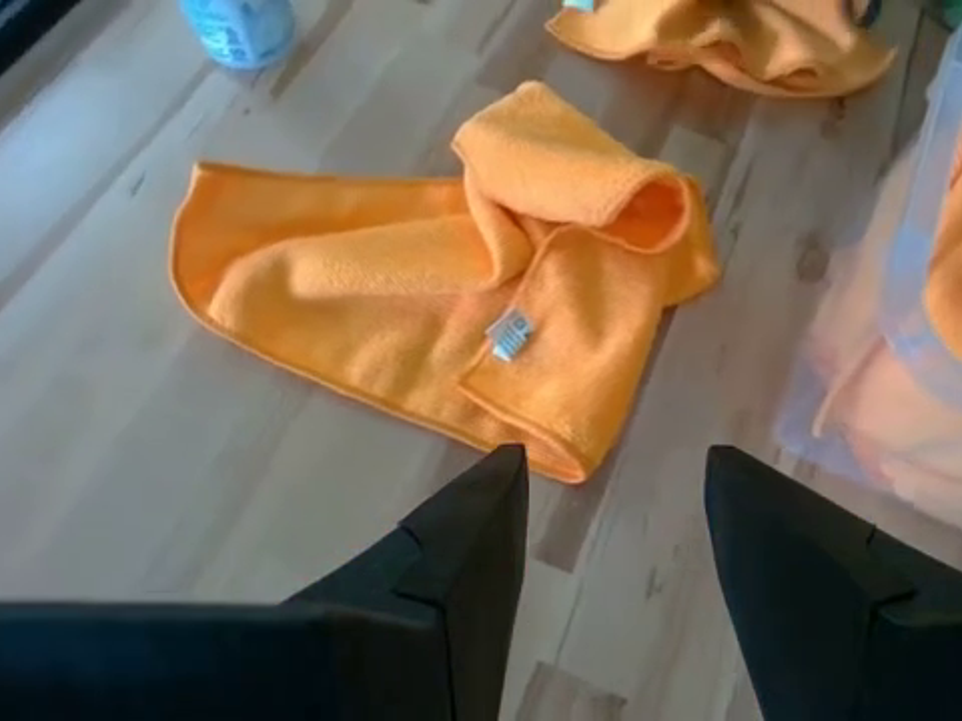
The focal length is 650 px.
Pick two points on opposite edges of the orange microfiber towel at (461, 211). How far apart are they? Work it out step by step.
True span ≈ 18.9 cm
Edge pixels: (376, 405), (513, 93)
Span in pixels = √((513 − 376)² + (405 − 93)²) = 341 px
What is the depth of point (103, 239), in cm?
34.2
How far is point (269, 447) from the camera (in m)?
0.31
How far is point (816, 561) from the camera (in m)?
0.07
